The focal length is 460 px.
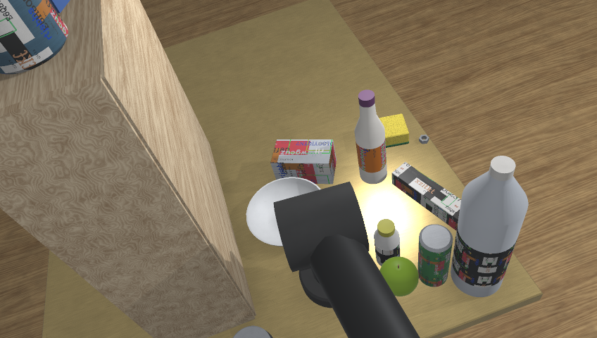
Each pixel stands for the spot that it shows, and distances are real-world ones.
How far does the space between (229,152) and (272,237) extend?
11.49 inches

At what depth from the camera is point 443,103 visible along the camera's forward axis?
211.6 cm

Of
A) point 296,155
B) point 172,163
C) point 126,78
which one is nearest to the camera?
point 126,78

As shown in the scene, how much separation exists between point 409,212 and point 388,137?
0.187 meters

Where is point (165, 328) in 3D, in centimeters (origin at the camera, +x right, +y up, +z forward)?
(-22.5, -27.0, 77.5)

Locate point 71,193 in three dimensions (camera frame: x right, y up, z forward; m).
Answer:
(-0.251, -0.027, 0.506)

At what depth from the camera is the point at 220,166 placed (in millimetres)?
1117

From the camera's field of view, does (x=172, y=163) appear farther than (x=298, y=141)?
No

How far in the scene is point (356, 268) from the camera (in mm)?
537

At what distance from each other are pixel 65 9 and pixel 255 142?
2.128 ft

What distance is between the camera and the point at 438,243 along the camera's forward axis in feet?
2.412

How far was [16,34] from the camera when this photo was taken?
1.404ft

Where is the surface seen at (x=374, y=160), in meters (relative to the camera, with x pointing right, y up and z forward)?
(0.155, 0.018, 0.938)

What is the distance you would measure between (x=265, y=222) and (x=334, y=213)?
436 mm

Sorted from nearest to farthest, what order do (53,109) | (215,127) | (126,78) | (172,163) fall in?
1. (53,109)
2. (126,78)
3. (172,163)
4. (215,127)

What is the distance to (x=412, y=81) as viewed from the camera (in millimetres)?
2250

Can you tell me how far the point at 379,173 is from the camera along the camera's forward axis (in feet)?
3.198

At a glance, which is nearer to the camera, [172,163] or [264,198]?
[172,163]

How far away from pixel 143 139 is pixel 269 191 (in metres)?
0.529

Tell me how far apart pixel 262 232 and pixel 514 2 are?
2.252 meters

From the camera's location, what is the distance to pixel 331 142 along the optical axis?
100.2 cm

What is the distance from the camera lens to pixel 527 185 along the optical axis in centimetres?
176.0

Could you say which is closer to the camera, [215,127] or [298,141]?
[298,141]
